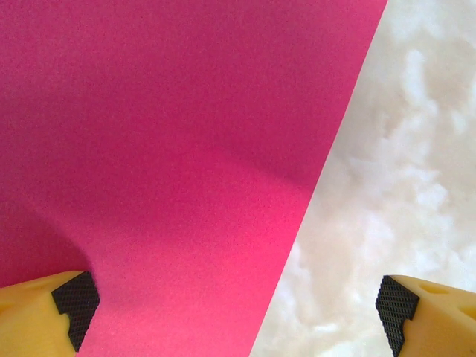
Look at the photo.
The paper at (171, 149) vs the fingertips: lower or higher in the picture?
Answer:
Higher.
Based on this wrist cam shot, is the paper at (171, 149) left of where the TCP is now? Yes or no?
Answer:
yes
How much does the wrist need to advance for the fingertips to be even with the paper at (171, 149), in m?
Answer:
About 0.020m.
